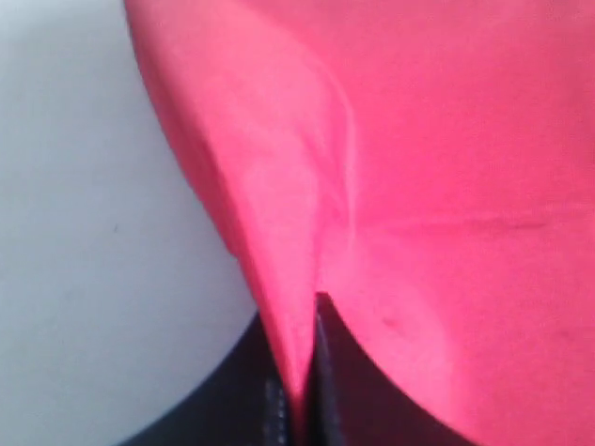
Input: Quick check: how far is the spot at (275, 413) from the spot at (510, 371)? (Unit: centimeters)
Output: Straight line: 13.9 cm.
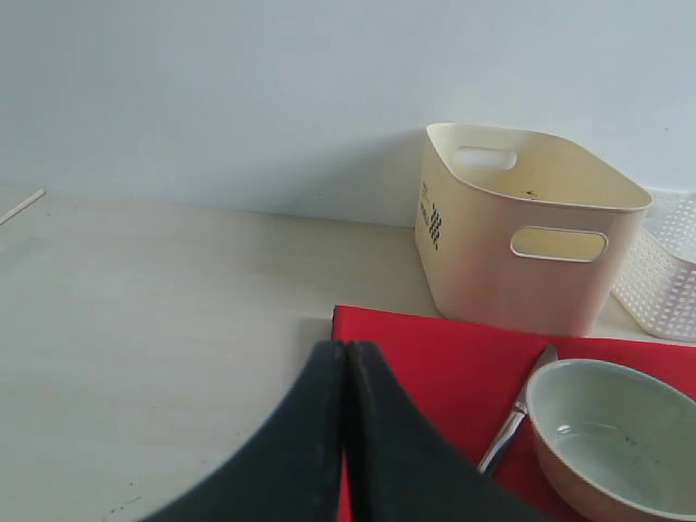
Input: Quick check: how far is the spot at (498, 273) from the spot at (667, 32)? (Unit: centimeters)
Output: Straight line: 36.2 cm.
